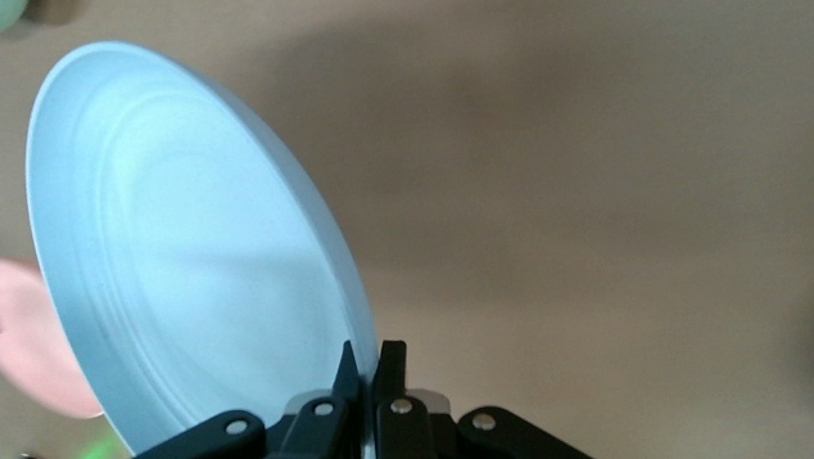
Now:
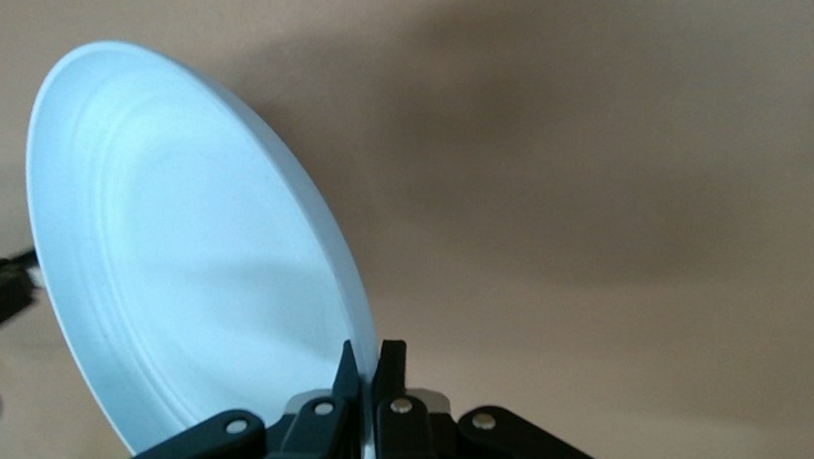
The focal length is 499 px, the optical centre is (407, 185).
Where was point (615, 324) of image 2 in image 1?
[409, 323]
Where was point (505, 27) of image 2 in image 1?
[312, 119]
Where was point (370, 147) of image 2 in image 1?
hidden
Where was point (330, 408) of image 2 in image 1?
on the gripper
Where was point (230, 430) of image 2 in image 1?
on the gripper
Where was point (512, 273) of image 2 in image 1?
hidden
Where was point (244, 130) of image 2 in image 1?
moved
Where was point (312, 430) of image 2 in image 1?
on the gripper
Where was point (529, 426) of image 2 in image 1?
on the gripper
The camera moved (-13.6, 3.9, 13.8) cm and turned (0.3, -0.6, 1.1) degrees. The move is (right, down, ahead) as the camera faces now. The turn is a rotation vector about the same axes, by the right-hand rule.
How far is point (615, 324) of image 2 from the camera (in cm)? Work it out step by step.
In image 1: (409, 323)
Lens distortion: small
Corrected for the turn = (409, 323) rotated by (-0.3, 0.6, -1.1) degrees = (417, 326)
Parallax in x = 417 - 615 = -198 px
Pixels from centre = 417 - 407 = 10 px
Depth = (focal length * move right - pixels from centre * move ahead) / parallax = (499 * (-13.6) - 10 * 13.8) / (-198) = (-6786.4 - 138) / (-198) = -6924.4 / (-198) = 35.0 cm
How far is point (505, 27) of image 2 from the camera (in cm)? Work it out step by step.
In image 1: (312, 119)
Lens distortion: small
Corrected for the turn = (312, 119) rotated by (-0.3, 0.6, -1.1) degrees = (316, 124)
Parallax in x = 316 - 505 = -189 px
Pixels from centre = 316 - 407 = -91 px
Depth = (focal length * move right - pixels from centre * move ahead) / parallax = (499 * (-13.6) - (-91) * 13.8) / (-189) = (-6786.4 - (-1255.8)) / (-189) = -5530.6 / (-189) = 29.3 cm
